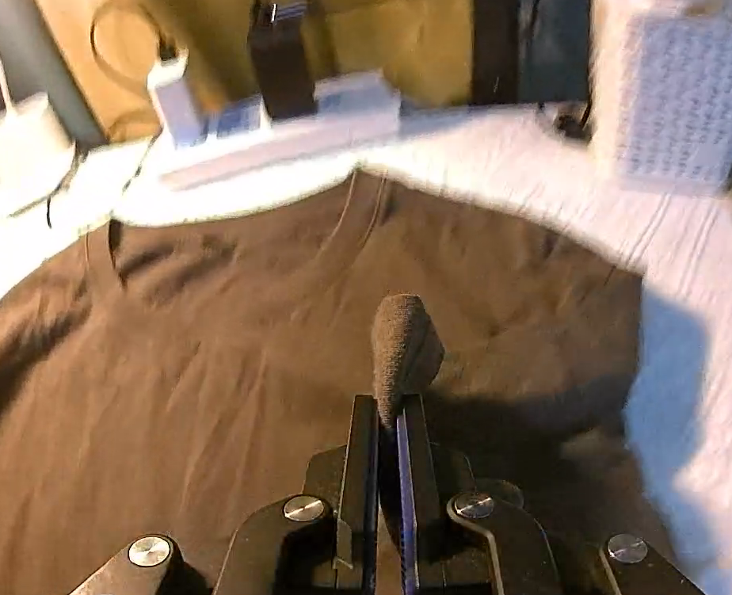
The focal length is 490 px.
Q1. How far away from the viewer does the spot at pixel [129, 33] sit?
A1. 31.1 cm

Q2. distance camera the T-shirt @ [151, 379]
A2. 22.7 cm

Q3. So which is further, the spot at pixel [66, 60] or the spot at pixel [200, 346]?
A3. the spot at pixel [66, 60]

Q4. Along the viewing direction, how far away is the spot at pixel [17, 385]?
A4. 23.3 cm

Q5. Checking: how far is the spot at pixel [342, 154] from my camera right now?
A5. 33.8 cm

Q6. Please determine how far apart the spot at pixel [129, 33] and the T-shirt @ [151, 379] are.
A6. 27.2 cm

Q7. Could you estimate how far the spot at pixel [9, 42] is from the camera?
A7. 31.1 cm

